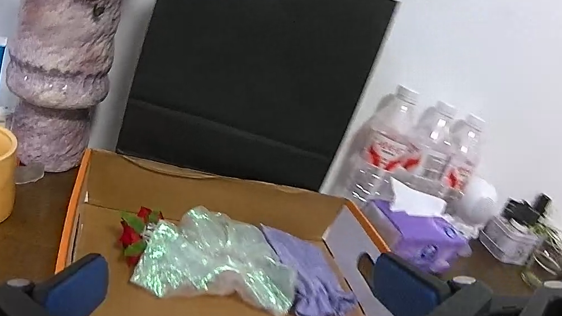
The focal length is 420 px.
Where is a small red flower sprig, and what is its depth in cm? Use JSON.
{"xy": [136, 228], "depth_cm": 38.1}
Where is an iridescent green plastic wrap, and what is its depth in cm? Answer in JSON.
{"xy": [212, 259], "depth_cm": 38.0}
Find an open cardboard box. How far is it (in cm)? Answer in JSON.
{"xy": [190, 186], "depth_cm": 46.5}
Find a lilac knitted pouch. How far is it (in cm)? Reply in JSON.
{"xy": [310, 273], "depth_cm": 43.7}
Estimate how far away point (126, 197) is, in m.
0.455
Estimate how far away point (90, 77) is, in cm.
45.0
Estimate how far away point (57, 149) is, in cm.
47.6
